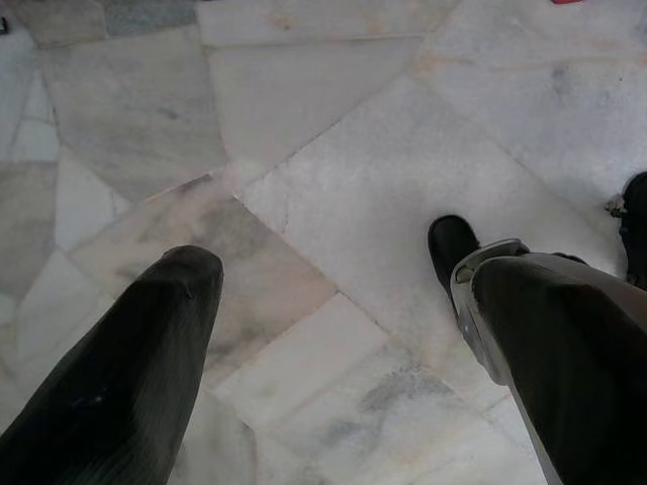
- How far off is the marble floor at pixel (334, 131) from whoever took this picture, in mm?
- About 629 mm.
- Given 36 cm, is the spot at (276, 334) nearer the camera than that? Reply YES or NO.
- NO.
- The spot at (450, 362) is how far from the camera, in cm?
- About 64.1 cm.
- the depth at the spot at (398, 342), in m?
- About 0.652 m.
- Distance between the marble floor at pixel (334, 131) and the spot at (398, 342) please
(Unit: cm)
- About 34.5 cm.
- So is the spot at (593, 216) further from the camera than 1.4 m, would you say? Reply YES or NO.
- NO.
